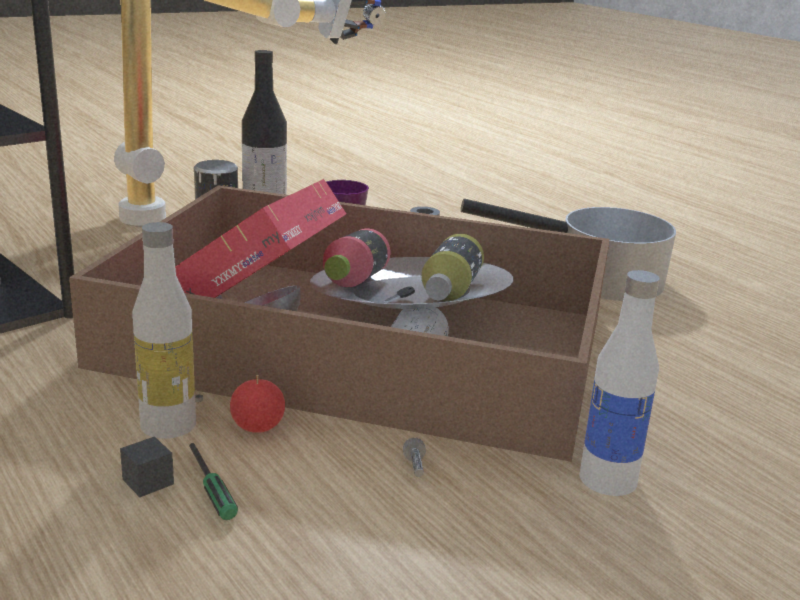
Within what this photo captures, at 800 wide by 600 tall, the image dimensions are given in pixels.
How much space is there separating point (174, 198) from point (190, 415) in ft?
2.708

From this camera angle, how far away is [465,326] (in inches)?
50.82

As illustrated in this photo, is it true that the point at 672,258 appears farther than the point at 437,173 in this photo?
No

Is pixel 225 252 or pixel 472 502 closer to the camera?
pixel 472 502

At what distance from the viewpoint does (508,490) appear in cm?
94.6

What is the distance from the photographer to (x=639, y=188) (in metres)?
1.971

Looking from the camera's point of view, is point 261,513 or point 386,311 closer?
point 261,513

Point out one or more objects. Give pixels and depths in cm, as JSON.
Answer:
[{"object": "gear", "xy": [374, 13], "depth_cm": 182.3}, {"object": "bottle", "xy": [163, 341], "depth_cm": 95.2}]

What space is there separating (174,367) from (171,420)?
0.064 m

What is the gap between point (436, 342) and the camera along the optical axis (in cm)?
98.7

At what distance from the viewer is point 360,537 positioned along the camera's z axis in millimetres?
865

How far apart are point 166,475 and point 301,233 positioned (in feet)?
1.090

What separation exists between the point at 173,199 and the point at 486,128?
3.156 feet

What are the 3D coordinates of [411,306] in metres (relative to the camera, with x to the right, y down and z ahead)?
(0.014, 0.008, 1.144)

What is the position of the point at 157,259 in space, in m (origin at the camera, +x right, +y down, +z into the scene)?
(-0.244, -0.041, 0.931)

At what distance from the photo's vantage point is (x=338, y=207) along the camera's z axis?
48.80 inches

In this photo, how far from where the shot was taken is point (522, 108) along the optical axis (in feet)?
8.694

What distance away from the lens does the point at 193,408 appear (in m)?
1.013
